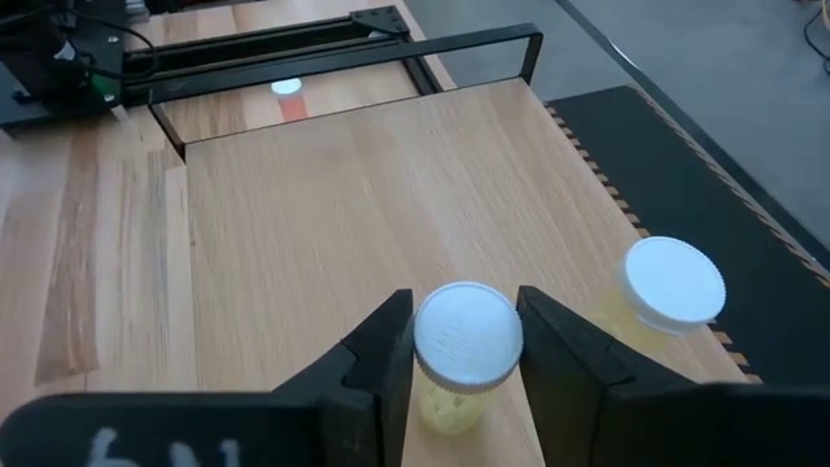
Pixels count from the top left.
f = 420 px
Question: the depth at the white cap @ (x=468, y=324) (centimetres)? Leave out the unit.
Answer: 9.9

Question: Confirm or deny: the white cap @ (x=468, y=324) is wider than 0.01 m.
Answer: Yes.

